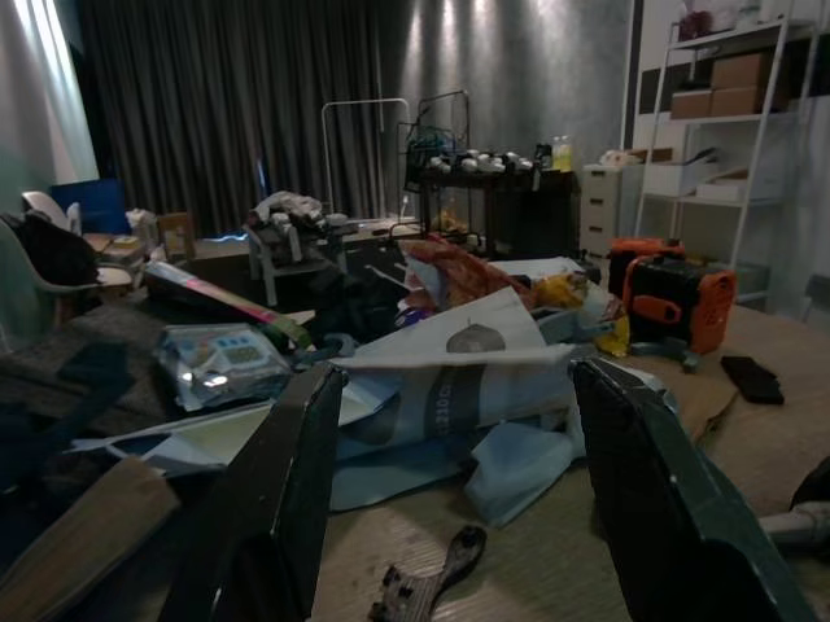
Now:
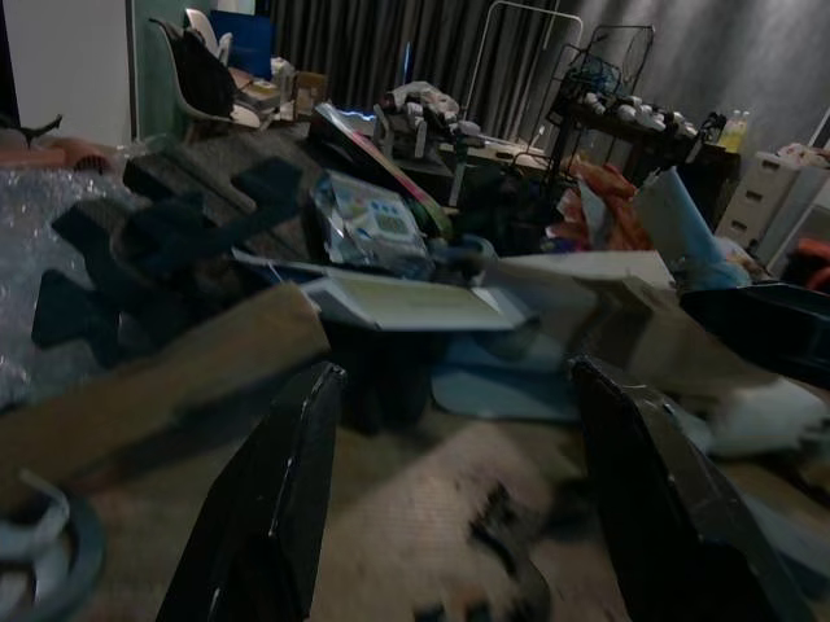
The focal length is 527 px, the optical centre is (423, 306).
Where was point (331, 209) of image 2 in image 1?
[176, 362]
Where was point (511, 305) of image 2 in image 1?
[366, 392]
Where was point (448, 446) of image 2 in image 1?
[340, 547]
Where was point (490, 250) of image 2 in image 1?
[350, 343]
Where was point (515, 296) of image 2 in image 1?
[371, 381]
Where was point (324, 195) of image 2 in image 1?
[168, 351]
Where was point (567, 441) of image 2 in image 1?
[452, 498]
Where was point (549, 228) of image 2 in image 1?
[401, 302]
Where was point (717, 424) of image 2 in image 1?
[573, 431]
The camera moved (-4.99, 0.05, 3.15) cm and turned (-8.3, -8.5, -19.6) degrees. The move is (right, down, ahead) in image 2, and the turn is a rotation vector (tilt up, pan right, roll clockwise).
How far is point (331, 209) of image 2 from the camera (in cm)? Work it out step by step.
In image 1: (176, 362)
Lens distortion: small
Without the rotation = (176, 362) rotated by (8.3, 8.5, 19.6) degrees = (272, 217)
Disparity in x = 272 - 331 = -59 px
Pixels from centre = 272 - 423 = -151 px
Depth = (focal length * move right - pixels from centre * move ahead) / disparity = (527 * (-4.99) - (-151) * 3.15) / (-59) = (-2629.73 - (-475.65)) / (-59) = -2154.08 / (-59) = 36.5 cm
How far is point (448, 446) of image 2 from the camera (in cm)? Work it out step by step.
In image 1: (340, 547)
Lens distortion: small
Without the rotation = (340, 547) rotated by (8.3, 8.5, 19.6) degrees = (362, 432)
Disparity in x = 362 - 448 = -86 px
Pixels from centre = 362 - 423 = -61 px
Depth = (focal length * move right - pixels from centre * move ahead) / disparity = (527 * (-4.99) - (-61) * 3.15) / (-86) = (-2629.73 - (-192.15)) / (-86) = -2437.58 / (-86) = 28.3 cm
